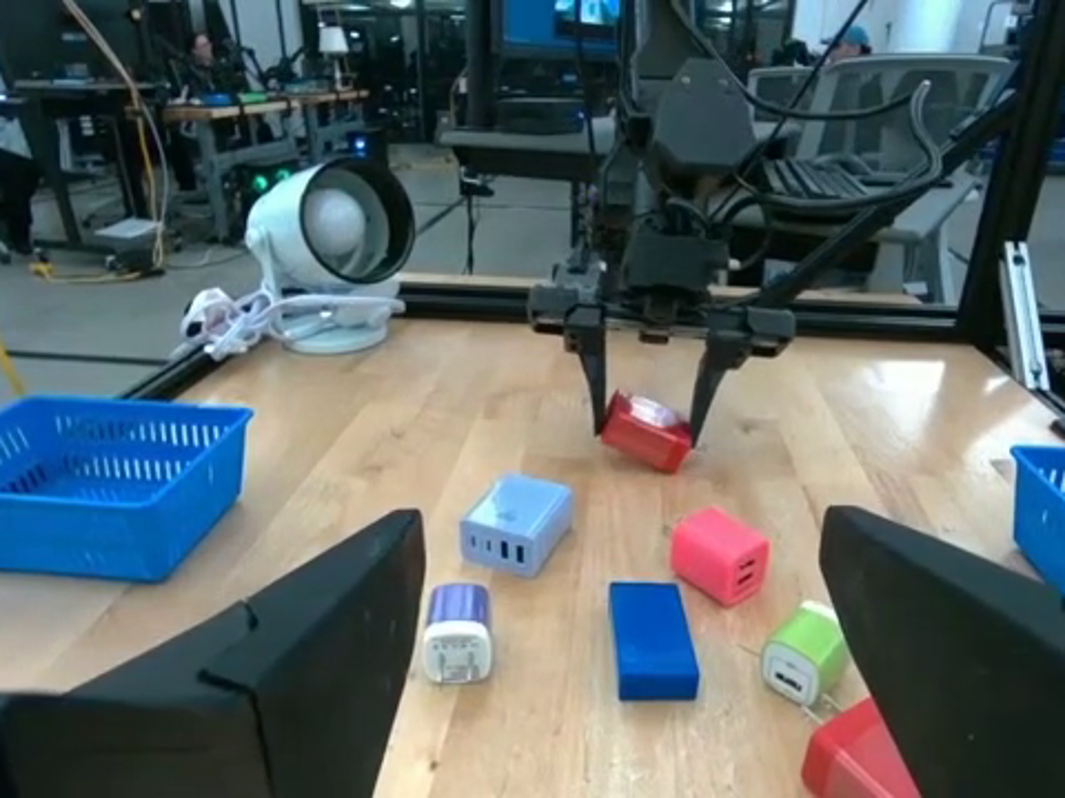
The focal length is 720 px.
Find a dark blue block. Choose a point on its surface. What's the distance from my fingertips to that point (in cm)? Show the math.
Where the fingertips would meet: pixel (620, 531), depth ~ 11.0 cm
Dark blue block: pixel (653, 639), depth ~ 32.6 cm
Ahead = object depth - fingertip depth = 32.6 - 11.0 = 21.6 cm
Right of the fingertips ~ 3.5 cm
Down from the fingertips ~ 8.7 cm
Distance = sqrt(ahead**2 + right**2 + down**2) = sqrt(21.6**2 + 3.5**2 + 8.7**2) = 23.5 cm
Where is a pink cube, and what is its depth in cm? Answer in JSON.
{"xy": [724, 557], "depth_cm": 36.0}
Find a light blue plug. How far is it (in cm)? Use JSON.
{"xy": [520, 526], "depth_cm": 38.6}
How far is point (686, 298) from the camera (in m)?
0.485
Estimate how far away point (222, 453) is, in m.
0.414
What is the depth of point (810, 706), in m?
0.308
